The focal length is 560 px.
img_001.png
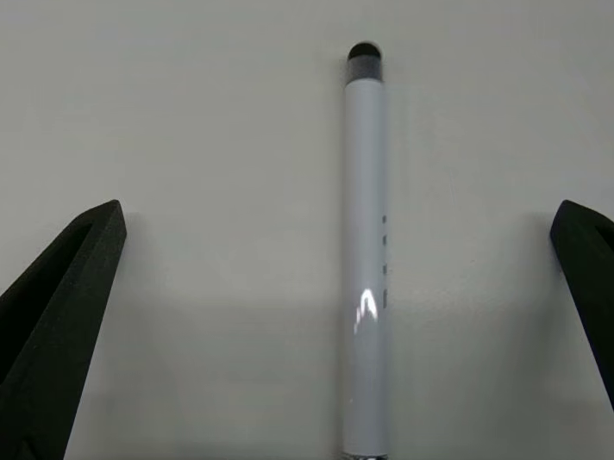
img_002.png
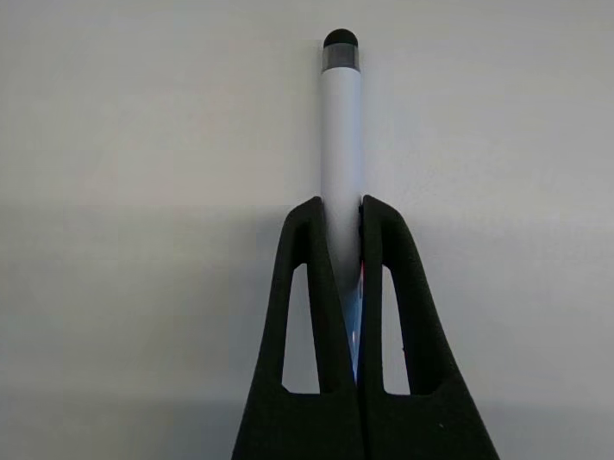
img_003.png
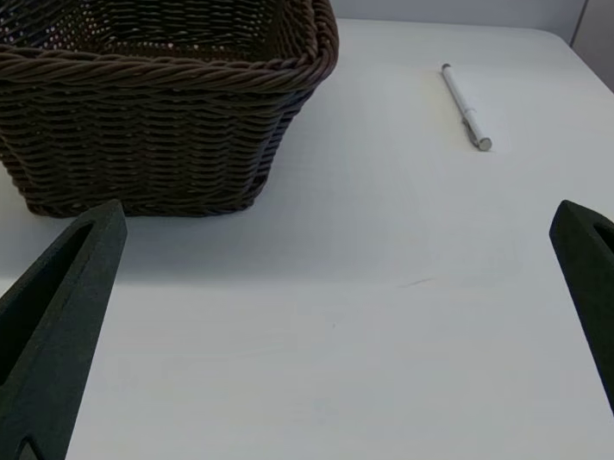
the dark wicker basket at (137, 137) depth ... 27.6 centimeters.
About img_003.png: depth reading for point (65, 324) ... 8.9 centimeters.
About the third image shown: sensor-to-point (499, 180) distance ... 38.4 centimeters.
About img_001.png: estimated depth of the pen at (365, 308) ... 14.3 centimeters.
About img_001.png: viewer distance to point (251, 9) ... 17.1 centimeters.
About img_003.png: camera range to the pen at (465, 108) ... 45.5 centimeters.
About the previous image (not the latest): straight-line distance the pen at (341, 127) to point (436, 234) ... 4.1 centimeters.
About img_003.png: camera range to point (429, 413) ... 23.2 centimeters.
